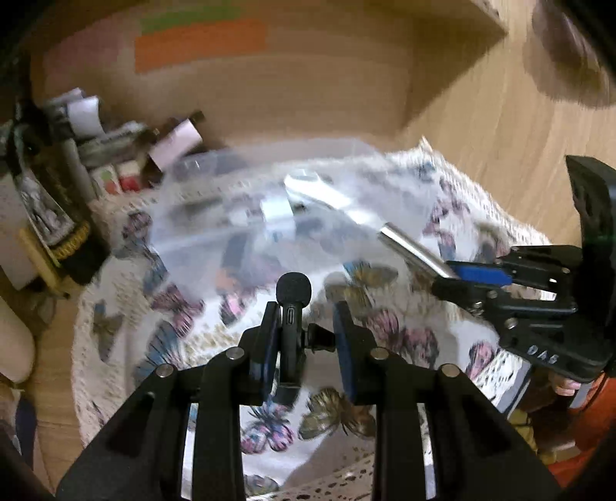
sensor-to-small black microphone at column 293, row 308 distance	0.120 meters
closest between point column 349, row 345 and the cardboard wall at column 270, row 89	Point column 349, row 345
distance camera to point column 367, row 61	0.335 meters
